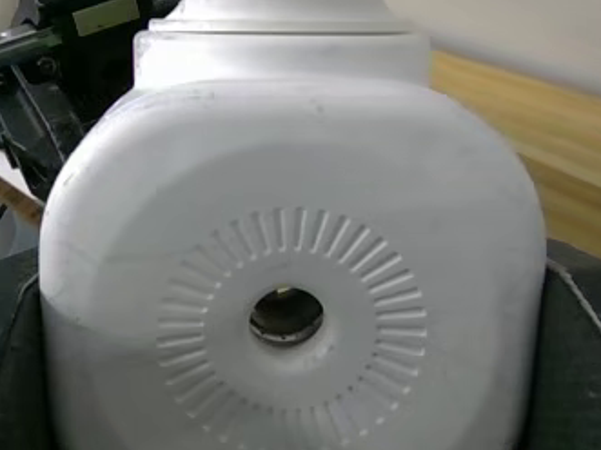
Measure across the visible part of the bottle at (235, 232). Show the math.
Real span: about 5.6 cm
Edges: (42, 232), (543, 232)
Apparent span = 543 - 42 = 501 px
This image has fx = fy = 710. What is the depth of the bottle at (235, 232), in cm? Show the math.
Distance = focal length * real span / apparent span = 710 * 5.6 / 501 = 7.9 cm
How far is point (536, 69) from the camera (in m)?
0.479
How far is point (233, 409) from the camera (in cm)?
8.0
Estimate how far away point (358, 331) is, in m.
0.080
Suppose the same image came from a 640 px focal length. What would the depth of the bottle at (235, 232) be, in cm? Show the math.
Distance = focal length * real span / apparent span = 640 * 5.6 / 501 = 7.2 cm
